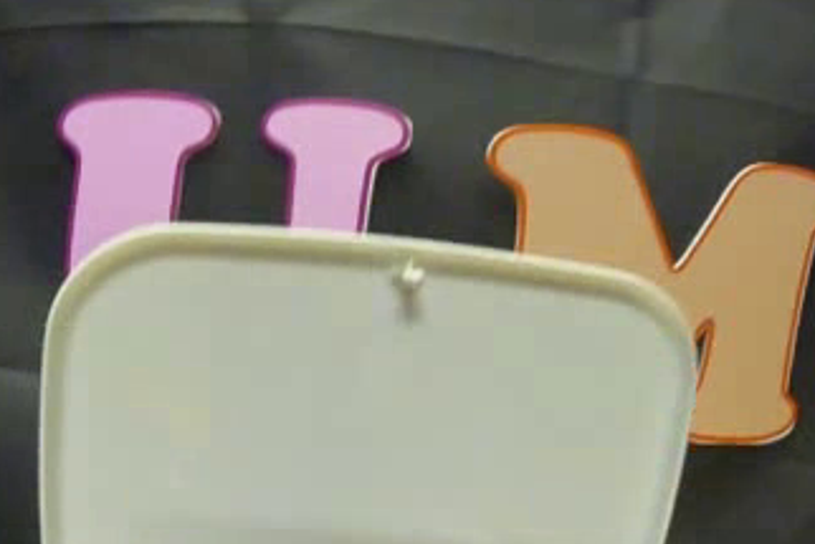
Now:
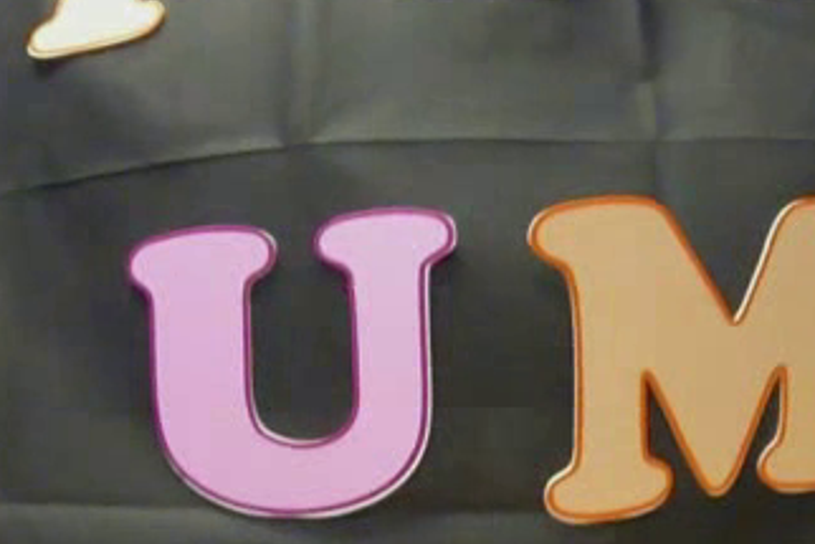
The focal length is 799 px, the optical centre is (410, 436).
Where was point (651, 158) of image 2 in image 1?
[623, 94]
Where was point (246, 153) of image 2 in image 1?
[206, 23]
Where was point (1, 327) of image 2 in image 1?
out of view
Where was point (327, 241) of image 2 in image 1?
[276, 124]
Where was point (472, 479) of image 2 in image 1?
hidden
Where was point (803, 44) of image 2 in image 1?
[800, 14]
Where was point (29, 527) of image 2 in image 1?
out of view
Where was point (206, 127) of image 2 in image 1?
out of view
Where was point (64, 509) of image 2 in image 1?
out of view
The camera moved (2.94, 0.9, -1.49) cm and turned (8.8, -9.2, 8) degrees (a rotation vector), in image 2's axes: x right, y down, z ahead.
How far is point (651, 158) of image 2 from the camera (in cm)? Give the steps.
Match in image 1: (623, 94)
Lens distortion: too large to triangulate
Depth by eye: about 64.5 cm
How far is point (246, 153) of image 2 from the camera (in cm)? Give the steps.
Match in image 1: (206, 23)
Lens distortion: too large to triangulate
Depth by eye: about 69.3 cm
